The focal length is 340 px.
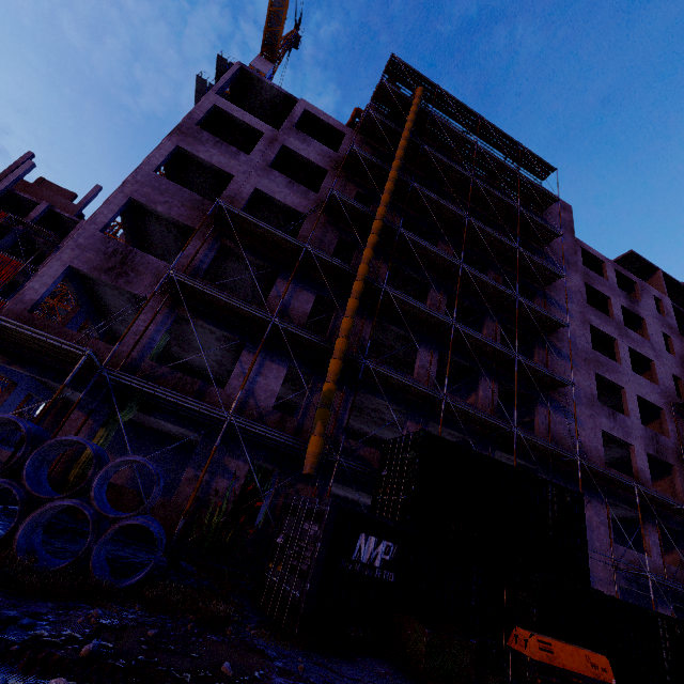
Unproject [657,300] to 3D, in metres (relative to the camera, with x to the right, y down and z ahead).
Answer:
(28.61, -3.73, 30.98)

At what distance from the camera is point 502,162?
25297 millimetres

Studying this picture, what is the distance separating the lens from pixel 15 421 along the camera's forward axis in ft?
23.0

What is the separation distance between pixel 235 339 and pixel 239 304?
6.50 ft

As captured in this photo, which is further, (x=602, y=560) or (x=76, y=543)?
(x=602, y=560)

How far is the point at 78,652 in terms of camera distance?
424 centimetres

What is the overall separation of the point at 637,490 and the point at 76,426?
25930 millimetres

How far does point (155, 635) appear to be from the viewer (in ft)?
17.0

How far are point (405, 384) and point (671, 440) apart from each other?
21870 mm

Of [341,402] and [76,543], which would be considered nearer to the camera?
[76,543]

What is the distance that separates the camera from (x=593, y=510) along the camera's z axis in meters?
18.1

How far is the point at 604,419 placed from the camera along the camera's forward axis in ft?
69.9

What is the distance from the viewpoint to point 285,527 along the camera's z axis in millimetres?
8750

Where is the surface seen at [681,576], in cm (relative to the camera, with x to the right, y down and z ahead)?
(1865, 1289, 1880)

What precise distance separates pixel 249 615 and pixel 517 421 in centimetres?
1865

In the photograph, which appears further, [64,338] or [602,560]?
[602,560]

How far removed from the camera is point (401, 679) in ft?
36.2

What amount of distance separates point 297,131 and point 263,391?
15.8 m

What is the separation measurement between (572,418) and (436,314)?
1125 centimetres

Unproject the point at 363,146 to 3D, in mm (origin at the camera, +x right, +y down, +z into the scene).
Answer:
(1418, -12627, 22141)

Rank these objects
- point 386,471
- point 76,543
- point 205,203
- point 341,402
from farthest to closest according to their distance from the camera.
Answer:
point 205,203, point 341,402, point 386,471, point 76,543

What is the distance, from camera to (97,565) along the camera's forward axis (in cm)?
665

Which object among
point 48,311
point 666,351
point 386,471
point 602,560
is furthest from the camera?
point 666,351
